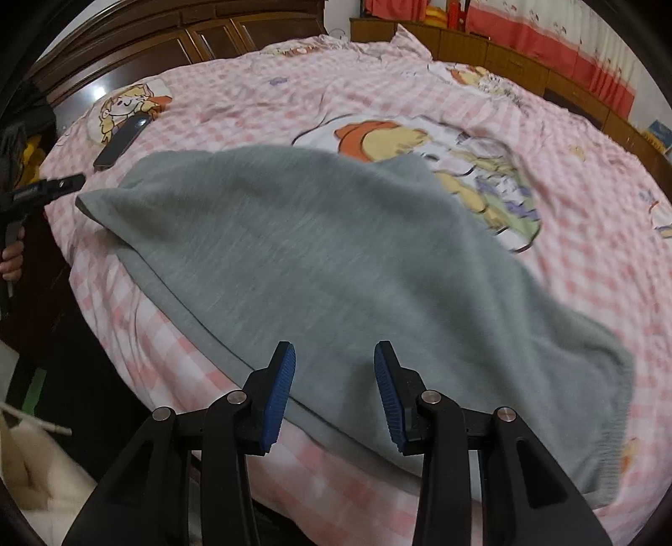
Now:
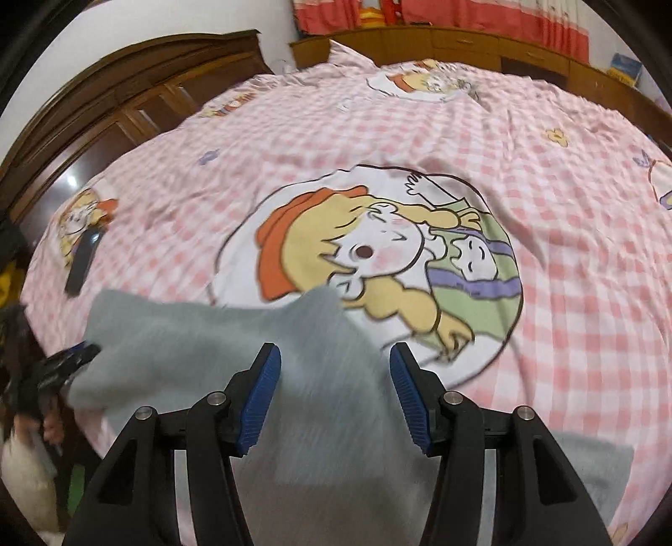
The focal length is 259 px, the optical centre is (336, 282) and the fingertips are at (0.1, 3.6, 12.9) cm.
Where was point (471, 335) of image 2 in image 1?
[507, 226]
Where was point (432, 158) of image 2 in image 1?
[480, 127]
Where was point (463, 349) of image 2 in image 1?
[501, 230]
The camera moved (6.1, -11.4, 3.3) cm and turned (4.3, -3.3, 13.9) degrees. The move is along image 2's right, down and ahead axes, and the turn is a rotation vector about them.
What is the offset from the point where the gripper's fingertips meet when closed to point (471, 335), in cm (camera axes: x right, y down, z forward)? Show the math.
Match in image 1: (507, 226)
Lens distortion: too large to triangulate
Estimated depth ≈ 16.3 cm
Right of the camera ≈ 9.5 cm
Down from the camera ≈ 3.8 cm
Offset = (right, down, depth) - fingertips = (9.5, 3.8, 16.3) - (0.1, 3.6, 12.9) = (9.4, 0.2, 3.4) cm
Is that point where the fingertips would close? no
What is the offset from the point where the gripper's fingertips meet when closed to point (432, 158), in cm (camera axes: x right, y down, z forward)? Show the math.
Match in image 1: (480, 127)
Lens distortion: too large to triangulate
Estimated depth ≈ 27.4 cm
Right of the camera ≈ 11.7 cm
Down from the camera ≈ -15.0 cm
Offset = (right, down, depth) - fingertips = (11.7, -15.0, 27.4) - (0.1, 3.6, 12.9) = (11.6, -18.6, 14.5) cm
Is that point where the fingertips would close? no
